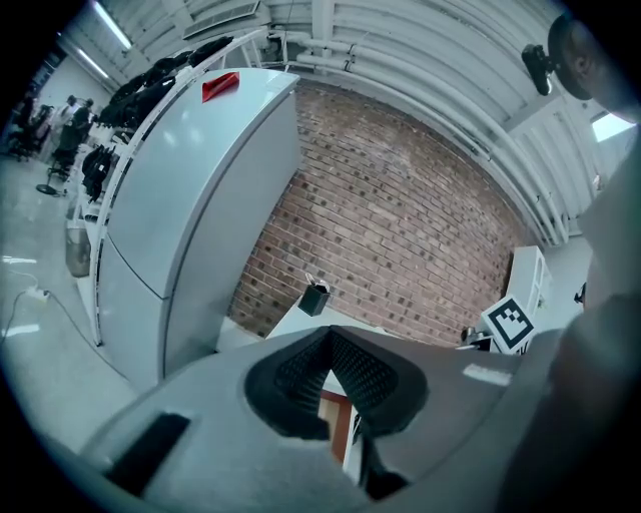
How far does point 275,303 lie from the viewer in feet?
2.950

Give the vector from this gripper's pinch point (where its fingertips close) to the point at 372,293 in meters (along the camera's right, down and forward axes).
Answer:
(0.285, 0.205, 0.810)

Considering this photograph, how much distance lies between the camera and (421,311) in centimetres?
92.2

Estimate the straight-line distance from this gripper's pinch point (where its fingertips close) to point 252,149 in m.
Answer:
0.556

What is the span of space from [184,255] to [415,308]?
4.043 feet

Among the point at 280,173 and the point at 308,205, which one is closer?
the point at 280,173

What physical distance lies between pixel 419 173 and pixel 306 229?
0.958 metres

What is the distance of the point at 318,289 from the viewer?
2.286ft

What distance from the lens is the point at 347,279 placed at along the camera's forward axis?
92.1cm

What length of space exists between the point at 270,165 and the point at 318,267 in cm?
60.8

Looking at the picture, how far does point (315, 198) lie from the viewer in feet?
3.101

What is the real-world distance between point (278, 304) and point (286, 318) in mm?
418

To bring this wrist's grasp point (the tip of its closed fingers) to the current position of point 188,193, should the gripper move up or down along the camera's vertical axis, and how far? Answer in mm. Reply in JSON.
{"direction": "up", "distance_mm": 210}

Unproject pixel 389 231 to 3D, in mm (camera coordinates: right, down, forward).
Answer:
(415, -134, 948)

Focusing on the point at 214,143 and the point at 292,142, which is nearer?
the point at 214,143

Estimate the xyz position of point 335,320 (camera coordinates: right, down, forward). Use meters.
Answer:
(0.047, 0.349, 0.738)

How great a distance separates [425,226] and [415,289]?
0.444m

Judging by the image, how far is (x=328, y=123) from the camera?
985 mm

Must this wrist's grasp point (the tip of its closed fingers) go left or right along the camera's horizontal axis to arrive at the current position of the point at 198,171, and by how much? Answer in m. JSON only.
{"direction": "left", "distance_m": 0.353}

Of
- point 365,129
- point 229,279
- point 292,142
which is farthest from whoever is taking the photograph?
point 365,129

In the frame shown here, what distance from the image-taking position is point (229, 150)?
32.8 centimetres

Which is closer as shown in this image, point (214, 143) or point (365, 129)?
point (214, 143)

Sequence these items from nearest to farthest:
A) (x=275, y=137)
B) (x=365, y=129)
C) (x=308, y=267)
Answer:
1. (x=275, y=137)
2. (x=308, y=267)
3. (x=365, y=129)

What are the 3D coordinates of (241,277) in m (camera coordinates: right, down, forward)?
(-0.543, 0.160, 0.900)

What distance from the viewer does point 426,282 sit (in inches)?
36.85

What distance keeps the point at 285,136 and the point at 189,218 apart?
51.5 cm

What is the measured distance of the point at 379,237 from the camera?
94.3 centimetres
